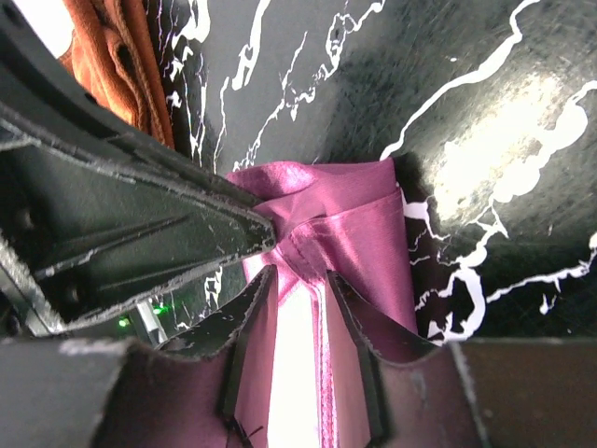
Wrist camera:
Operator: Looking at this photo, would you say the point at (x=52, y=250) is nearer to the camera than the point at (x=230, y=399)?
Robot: no
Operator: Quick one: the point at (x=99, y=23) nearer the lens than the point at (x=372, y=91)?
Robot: no
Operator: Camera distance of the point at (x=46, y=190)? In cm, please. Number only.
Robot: 11.1
